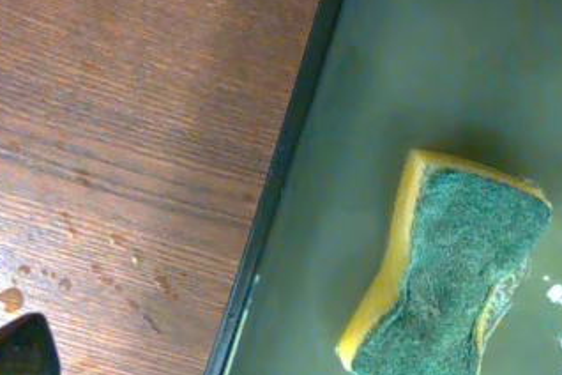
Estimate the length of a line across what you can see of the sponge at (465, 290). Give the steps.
Physical size ≈ 5.9 cm
Opposite edges: (384, 260), (510, 307)
Apparent size = √((510 − 384)² + (307 − 260)²) = 134 px
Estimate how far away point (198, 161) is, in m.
0.240
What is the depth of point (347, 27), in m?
0.232
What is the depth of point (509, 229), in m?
0.218
